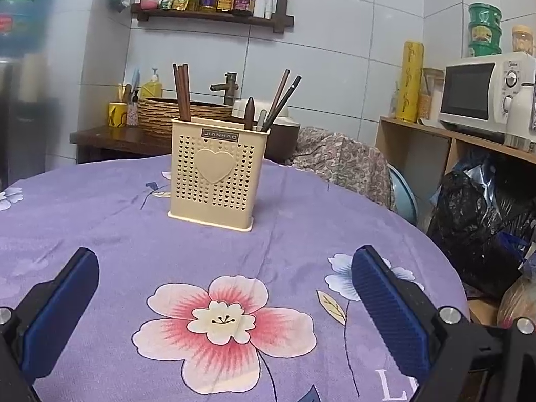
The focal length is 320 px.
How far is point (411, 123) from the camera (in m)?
1.096
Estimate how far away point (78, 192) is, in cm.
52.3
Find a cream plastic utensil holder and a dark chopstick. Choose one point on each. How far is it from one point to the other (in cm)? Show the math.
Cream plastic utensil holder: at (217, 158), depth: about 45.2 cm
Dark chopstick: at (271, 118), depth: about 48.6 cm
Difference across the image: about 10.3 cm
Depth difference = 48.6 - 45.2 = 3.4 cm
Distance = sqrt(difference across the image^2 + depth difference^2) = sqrt(10.3^2 + 3.4^2) = 10.8 cm
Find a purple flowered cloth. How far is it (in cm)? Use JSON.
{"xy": [223, 361], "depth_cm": 21.9}
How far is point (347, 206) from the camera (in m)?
0.626
